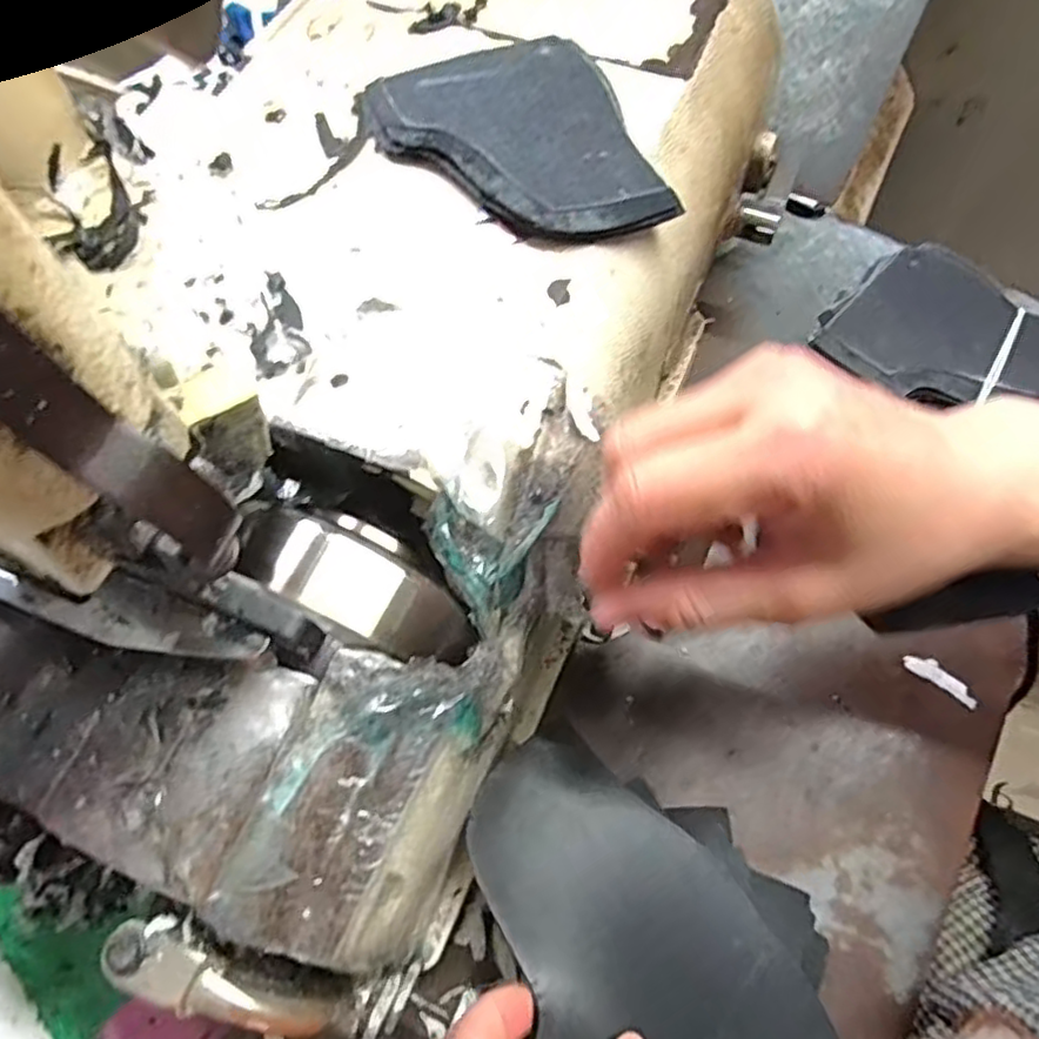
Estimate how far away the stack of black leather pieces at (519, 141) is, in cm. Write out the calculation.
Edge pixels: (357, 101), (683, 212)
Real size ~ 13.6 cm
Size in the image = sqrt((683 - 357)**2 + (212 - 101)**2) = 344 px
Focal length ~ 720 px
Distance = focal length * real size / size in the image = 720 * 13.6 / 344 = 28.5 cm
